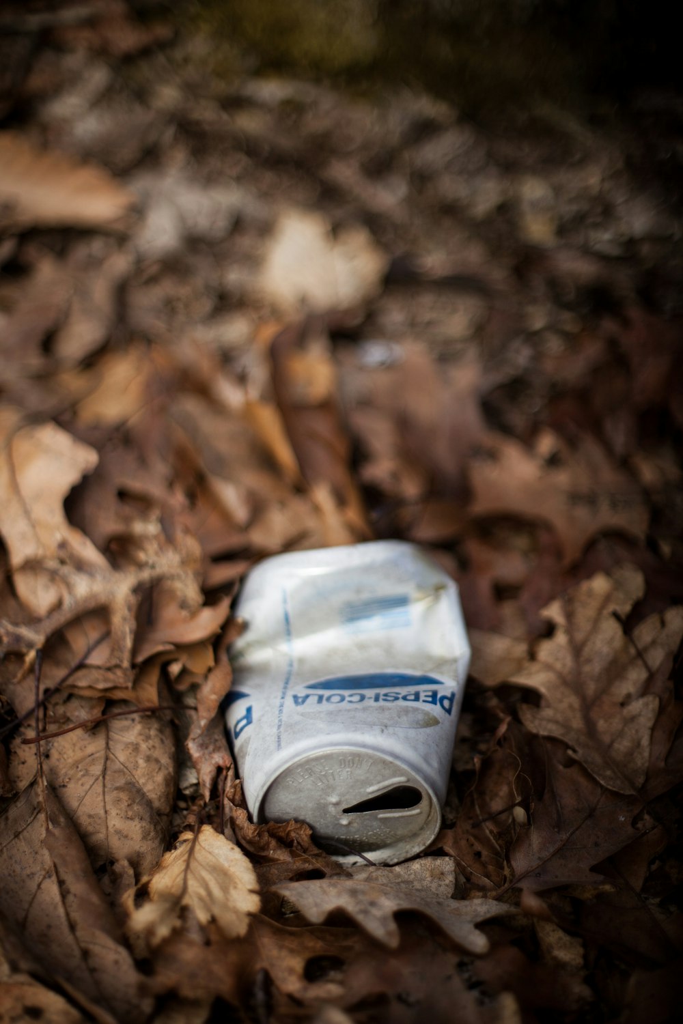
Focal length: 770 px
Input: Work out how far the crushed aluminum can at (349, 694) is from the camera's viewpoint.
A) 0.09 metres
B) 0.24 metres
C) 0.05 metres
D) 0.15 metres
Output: B) 0.24 metres
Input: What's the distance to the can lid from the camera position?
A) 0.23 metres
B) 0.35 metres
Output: A) 0.23 metres
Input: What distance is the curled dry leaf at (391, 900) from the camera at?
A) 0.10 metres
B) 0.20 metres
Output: B) 0.20 metres
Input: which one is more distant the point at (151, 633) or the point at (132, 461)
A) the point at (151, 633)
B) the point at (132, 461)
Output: B) the point at (132, 461)
